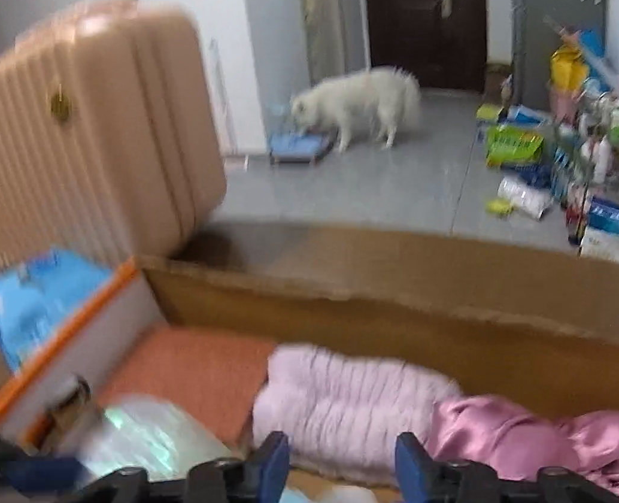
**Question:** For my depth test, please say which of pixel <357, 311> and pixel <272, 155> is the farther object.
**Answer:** pixel <272, 155>

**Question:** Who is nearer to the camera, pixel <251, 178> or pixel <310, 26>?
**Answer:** pixel <251, 178>

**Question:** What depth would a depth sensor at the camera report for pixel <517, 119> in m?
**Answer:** ~2.35 m

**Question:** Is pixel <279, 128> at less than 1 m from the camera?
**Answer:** no

